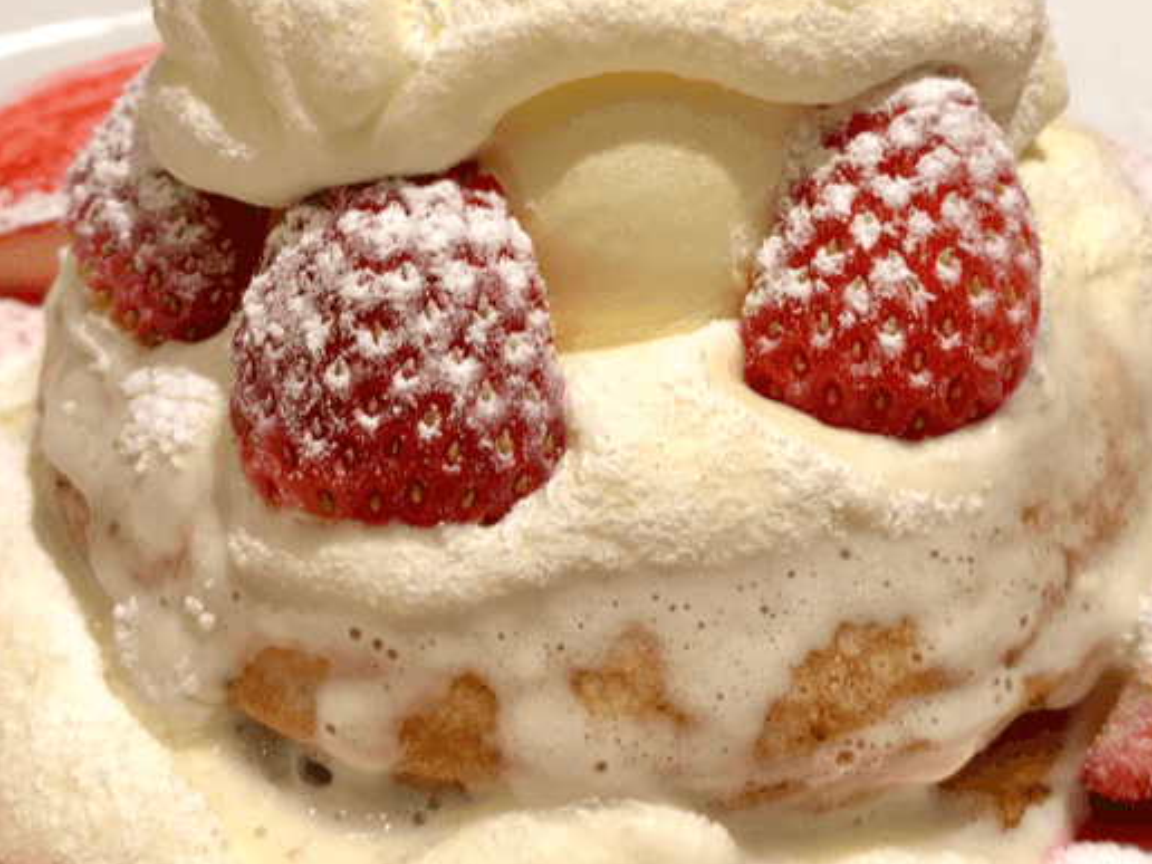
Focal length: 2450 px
Question: Find the true width of the whole strawberry at 896,271. (in centimetres)
Answer: around 2.6 cm

Question: Estimate the distance between the camera and the whole strawberry at 896,271. (in centimetres)
Answer: around 21.9 cm

